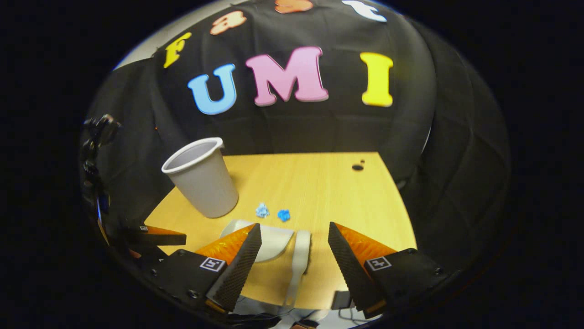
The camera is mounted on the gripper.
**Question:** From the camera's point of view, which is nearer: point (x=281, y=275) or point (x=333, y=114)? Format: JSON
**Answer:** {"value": "point (x=281, y=275)"}

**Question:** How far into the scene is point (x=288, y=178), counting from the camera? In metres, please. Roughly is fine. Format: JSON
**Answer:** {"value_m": 0.61}

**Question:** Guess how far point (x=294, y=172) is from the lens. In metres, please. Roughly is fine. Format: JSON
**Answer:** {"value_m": 0.64}

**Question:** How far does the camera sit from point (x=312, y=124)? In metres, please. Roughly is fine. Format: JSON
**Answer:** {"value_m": 0.64}

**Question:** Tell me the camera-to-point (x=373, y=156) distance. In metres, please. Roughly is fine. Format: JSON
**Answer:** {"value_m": 0.69}

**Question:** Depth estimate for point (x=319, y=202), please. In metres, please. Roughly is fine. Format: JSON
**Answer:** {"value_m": 0.47}

